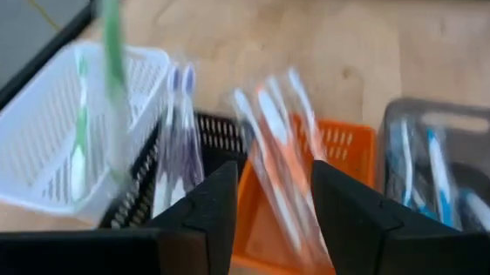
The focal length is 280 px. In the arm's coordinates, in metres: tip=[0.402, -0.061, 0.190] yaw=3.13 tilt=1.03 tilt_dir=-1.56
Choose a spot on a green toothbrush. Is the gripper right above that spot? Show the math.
Green toothbrush: at (112, 58)
Going straight down, the gripper lands at: (265, 271)
Gap right in the picture ≈ -0.089 m
Gap up in the picture ≈ 0.077 m
Picture right, in the arm's axes = (cos(yaw), sin(yaw)) = (cos(3.13), sin(3.13)) = (-1.000, 0.012)
Picture up, in the arm's axes = (-sin(yaw), cos(yaw)) = (-0.012, -1.000)
Move = gap right * picture right + gap up * picture up = -0.089 * (-1.000, 0.012) + 0.077 * (-0.012, -1.000) = (0.088, -0.078) m
Goal = tip + move = (0.402, -0.061) + (0.088, -0.078) = (0.490, -0.139) m
Length of the move = sqrt(0.088^2 + (-0.078)^2) = 0.118 m
Lined up (within 0.02 m)? 0.118 >= 0.02, so no
